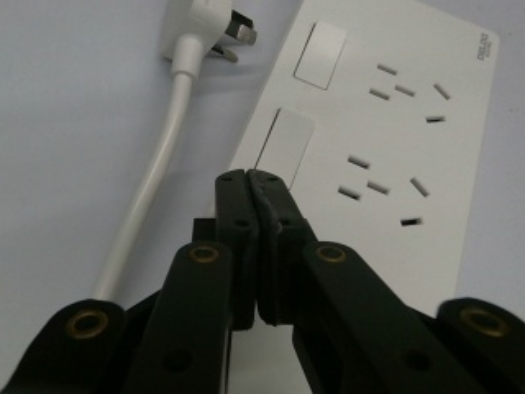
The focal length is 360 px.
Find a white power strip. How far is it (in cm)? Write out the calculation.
Position in the image: (368, 123)
Edge pixels: (262, 92), (473, 178)
Apparent span = √((473 - 262)² + (178 - 92)²) = 228 px
True span ≈ 8.3 cm
Depth = focal length × true span / apparent span = 360 × 8.3 / 228 = 13.1 cm
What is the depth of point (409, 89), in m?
0.14
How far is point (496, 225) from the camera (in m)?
0.15
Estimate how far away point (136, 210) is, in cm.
11.9
